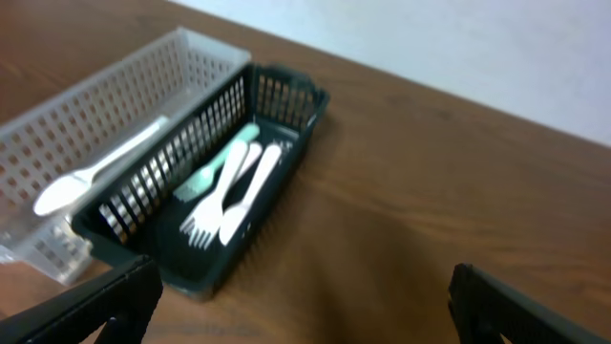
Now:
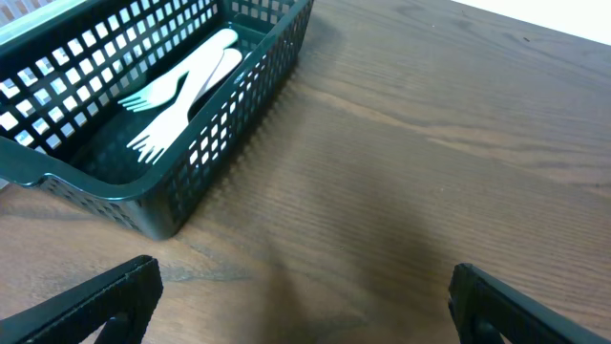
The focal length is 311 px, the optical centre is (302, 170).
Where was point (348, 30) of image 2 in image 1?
[348, 121]
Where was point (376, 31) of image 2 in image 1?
[371, 122]
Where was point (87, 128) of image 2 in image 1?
[150, 217]
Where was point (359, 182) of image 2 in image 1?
[346, 260]
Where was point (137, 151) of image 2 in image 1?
[187, 234]
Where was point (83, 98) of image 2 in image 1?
[151, 191]
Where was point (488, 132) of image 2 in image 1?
[453, 218]
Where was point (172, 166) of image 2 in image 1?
[223, 270]
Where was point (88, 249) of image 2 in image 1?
hidden
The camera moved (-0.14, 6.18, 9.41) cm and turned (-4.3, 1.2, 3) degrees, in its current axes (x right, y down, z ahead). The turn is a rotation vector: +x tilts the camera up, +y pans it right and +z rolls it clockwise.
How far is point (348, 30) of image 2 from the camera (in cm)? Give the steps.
Same point in image 1: (348, 121)
Lens distortion: small
Without the rotation = (348, 121) rotated by (4.3, -1.2, -3) degrees = (339, 95)
Shift in y = 95 − 30 = 65 px
Pixels from centre = 95 − 170 = -75 px
Depth = (focal length × move down − pixels from centre × move ahead) ÷ shift = (311 × 6.18 − (-75) × 9.41) ÷ 65 = (1921.98 − (-705.75)) ÷ 65 = 2627.73 ÷ 65 = 40.4 cm
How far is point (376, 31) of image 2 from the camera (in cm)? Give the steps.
Same point in image 1: (371, 122)
Lens distortion: small
Without the rotation = (371, 122) rotated by (4.3, -1.2, -3) degrees = (362, 95)
Shift in y = 95 − 31 = 64 px
Pixels from centre = 95 − 170 = -75 px
Depth = (focal length × move down − pixels from centre × move ahead) ÷ shift = (311 × 6.18 − (-75) × 9.41) ÷ 64 = (1921.98 − (-705.75)) ÷ 64 = 2627.73 ÷ 64 = 41.1 cm
